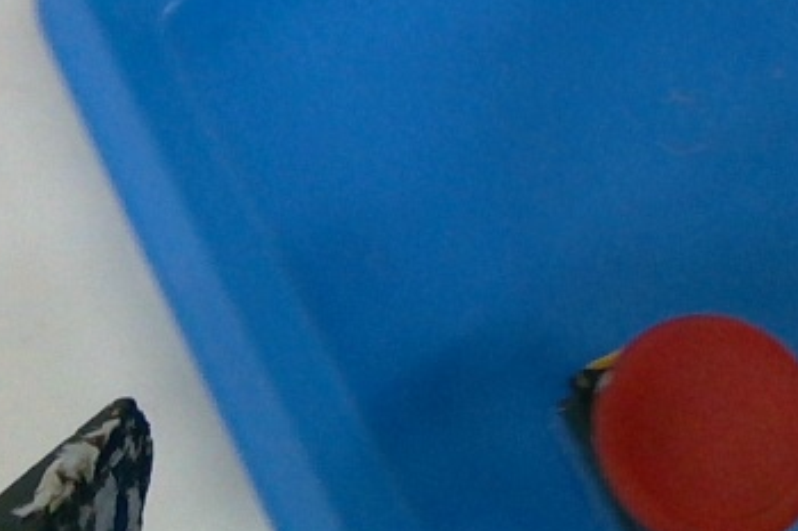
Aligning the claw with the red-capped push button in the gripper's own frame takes 3.1 cm to the right and 3.3 cm down.
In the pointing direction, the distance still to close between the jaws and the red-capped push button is 3.4 cm.
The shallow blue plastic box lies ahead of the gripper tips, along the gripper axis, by 11.0 cm.
